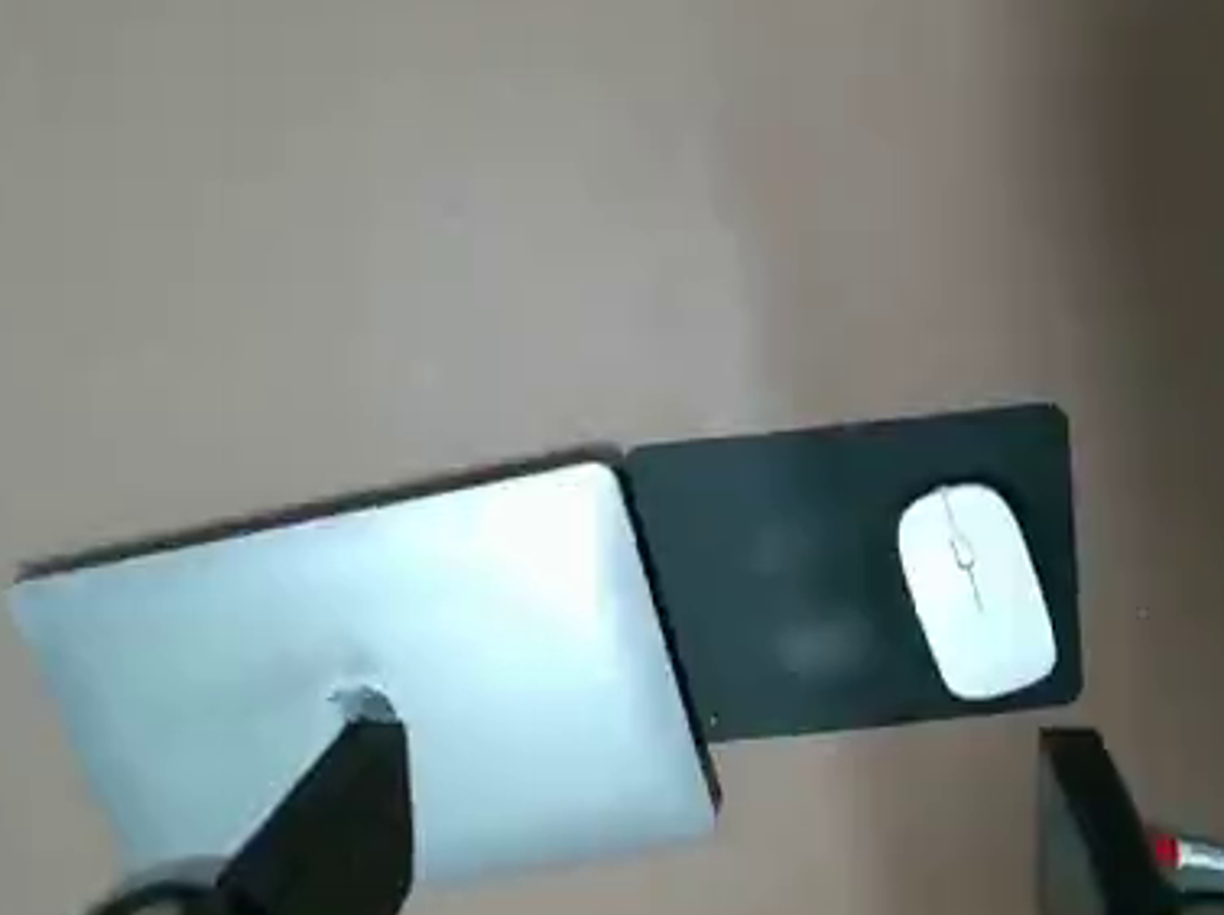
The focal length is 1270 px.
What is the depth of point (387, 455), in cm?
59.2
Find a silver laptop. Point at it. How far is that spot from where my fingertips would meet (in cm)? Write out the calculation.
Where the fingertips would meet: at (731, 760), depth ≈ 15.6 cm
Silver laptop: at (202, 666), depth ≈ 61.2 cm
Forward = object depth - fingertip depth = 61.2 - 15.6 = 45.6 cm
Right of the fingertips ≈ -28.3 cm
Down from the fingertips ≈ 10.3 cm
Distance = sqrt(forward^2 + right^2 + down^2) = sqrt(45.6^2 + (-28.3)^2 + 10.3^2) = 54.6 cm
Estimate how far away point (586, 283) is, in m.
0.568
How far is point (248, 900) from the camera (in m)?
0.108
